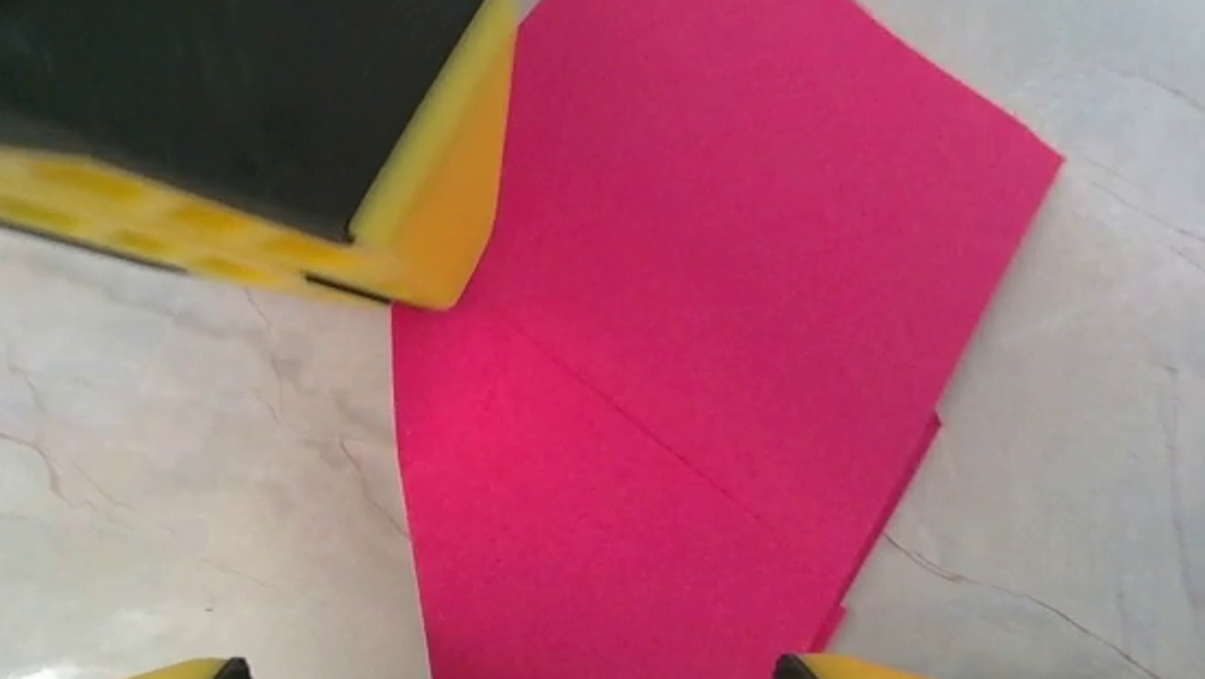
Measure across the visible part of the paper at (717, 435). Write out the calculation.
True span ~ 8.4 cm
Endpoints: (454, 312), (885, 514)
Apparent span = sqrt((885 - 454)**2 + (514 - 312)**2) = 476 px
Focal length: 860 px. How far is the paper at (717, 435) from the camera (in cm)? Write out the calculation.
Distance = focal length * true span / apparent span = 860 * 8.4 / 476 = 15.2 cm
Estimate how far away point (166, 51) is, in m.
0.069
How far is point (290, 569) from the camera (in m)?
0.150
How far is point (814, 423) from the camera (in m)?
0.152
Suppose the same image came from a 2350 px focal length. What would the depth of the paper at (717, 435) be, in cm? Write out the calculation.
Distance = focal length * true span / apparent span = 2350 * 8.4 / 476 = 41.5 cm
